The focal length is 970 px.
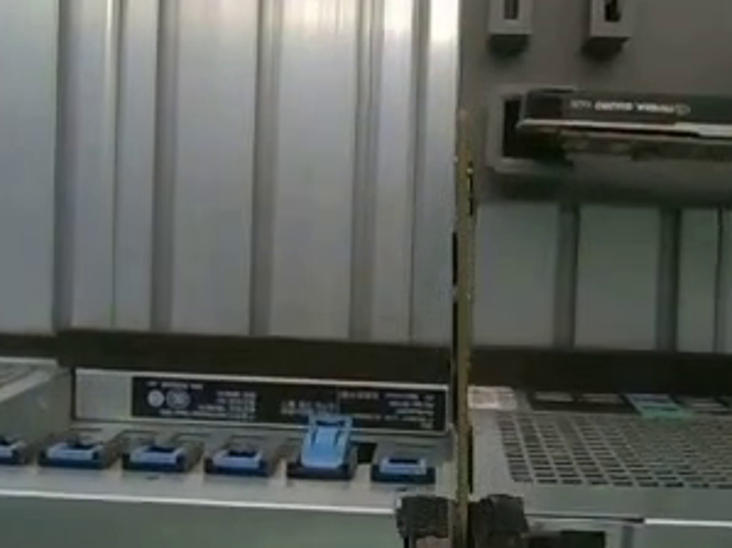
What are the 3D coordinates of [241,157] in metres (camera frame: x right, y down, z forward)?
(-0.048, -0.046, 0.379)

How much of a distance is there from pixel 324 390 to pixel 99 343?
87 millimetres

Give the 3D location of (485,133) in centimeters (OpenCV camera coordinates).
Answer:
(4.6, -5.4, 36.4)

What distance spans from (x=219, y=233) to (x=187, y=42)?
0.076 metres

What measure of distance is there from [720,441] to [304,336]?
0.535 ft

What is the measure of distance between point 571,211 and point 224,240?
0.136m

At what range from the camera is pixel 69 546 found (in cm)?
21.9

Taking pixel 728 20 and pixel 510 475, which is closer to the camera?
pixel 510 475

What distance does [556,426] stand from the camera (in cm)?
30.2

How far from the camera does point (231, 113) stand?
379 millimetres

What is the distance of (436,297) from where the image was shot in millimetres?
375

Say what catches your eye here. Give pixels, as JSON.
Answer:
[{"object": "ram", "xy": [463, 326]}]

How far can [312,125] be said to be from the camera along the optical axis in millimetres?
376

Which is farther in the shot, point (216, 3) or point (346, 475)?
point (216, 3)

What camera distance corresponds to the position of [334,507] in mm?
214

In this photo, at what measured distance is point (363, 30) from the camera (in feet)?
1.222

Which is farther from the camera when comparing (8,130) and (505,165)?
(8,130)

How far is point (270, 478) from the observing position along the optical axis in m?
0.234
